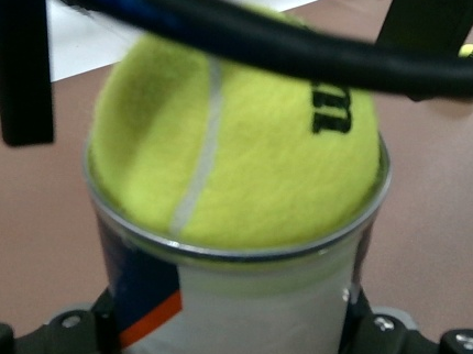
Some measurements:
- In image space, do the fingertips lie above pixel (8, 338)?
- Yes.
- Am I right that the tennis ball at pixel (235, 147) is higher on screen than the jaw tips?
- Yes.
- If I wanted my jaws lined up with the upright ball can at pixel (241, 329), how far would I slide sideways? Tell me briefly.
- Maybe 0.2 in to the right.
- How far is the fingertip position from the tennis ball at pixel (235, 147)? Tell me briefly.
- Something like 4.1 in.
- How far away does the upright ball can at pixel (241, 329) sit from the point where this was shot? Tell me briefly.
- 3.7 in or so.
